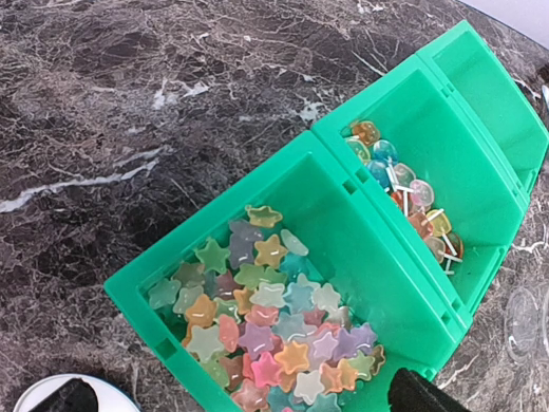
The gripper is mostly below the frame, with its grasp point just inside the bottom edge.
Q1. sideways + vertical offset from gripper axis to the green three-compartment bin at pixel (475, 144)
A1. right 16.2 cm, up 4.2 cm

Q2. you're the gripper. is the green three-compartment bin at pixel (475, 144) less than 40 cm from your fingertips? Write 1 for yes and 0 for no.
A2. 1

